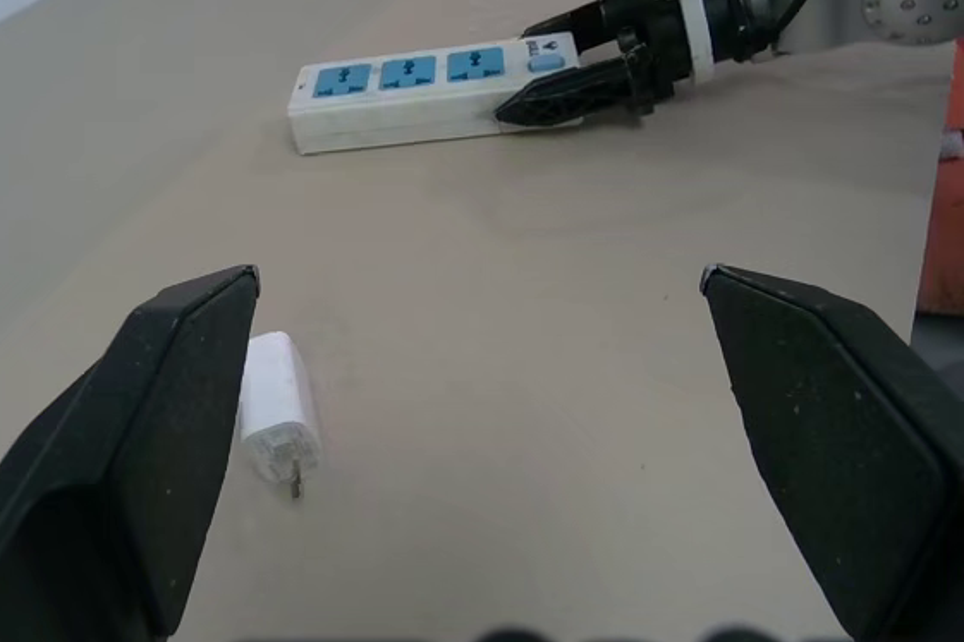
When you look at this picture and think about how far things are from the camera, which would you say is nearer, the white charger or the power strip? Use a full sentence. Of the white charger and the power strip, the shallower in depth is the white charger.
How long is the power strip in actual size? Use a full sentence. The actual length of the power strip is close to 138 millimetres.
